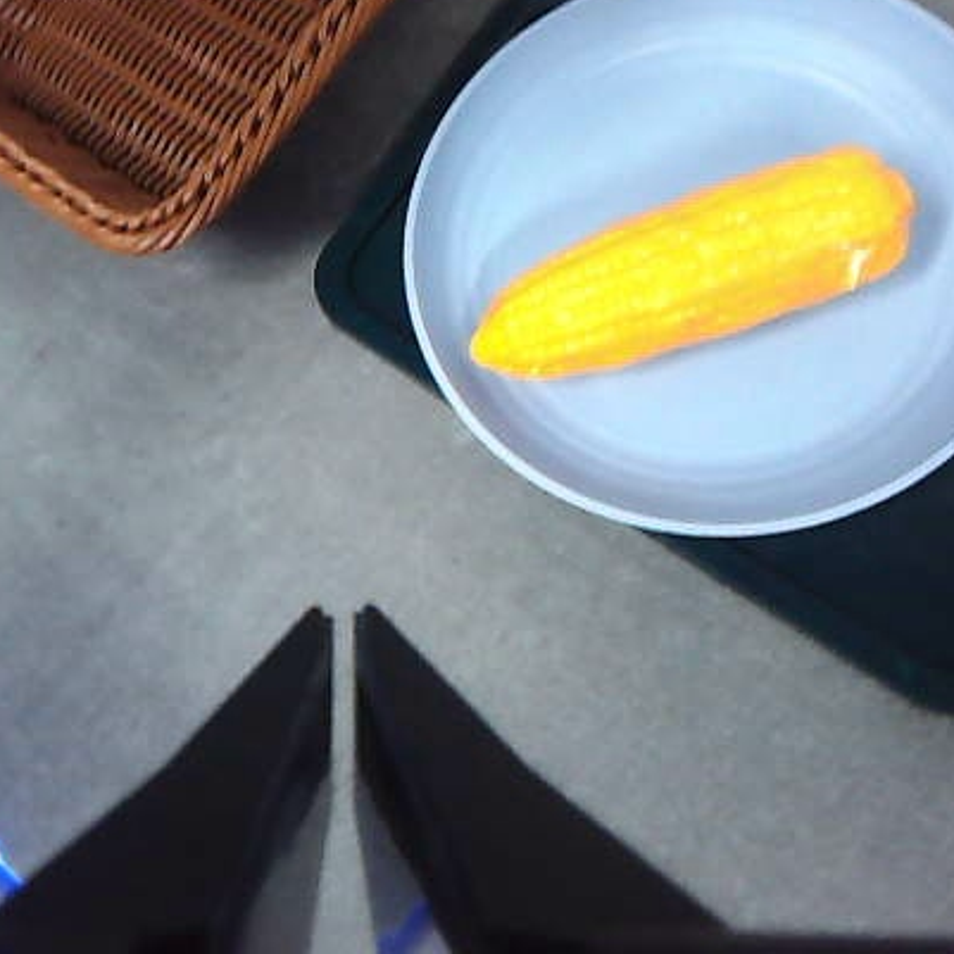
Find the yellow-orange corn and give the pixel. Write 'N/A' for anything that's not in the picture.
Answer:
column 698, row 262
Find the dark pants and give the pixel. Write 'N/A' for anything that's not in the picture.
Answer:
N/A
Does this frame include the light-blue plate? Answer yes or no.
Answer:
Yes.
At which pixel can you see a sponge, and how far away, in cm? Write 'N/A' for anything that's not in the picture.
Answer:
N/A
Where in the image do you see the brown wicker basket, and how far from the camera (in cm)? Write 'N/A' for anything that's not in the picture.
Answer:
column 122, row 39, 45.4 centimetres
